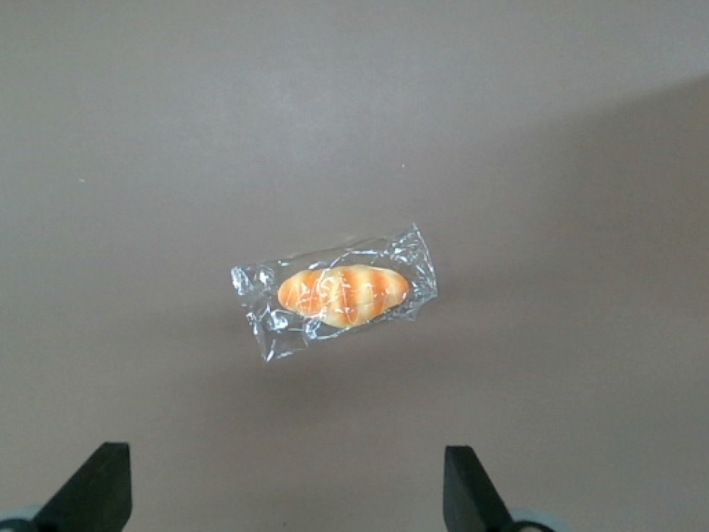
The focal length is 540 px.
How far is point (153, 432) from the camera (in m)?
0.589
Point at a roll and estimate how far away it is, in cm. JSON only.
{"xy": [340, 294], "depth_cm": 53.5}
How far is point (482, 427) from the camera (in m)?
0.586
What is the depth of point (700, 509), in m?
0.599
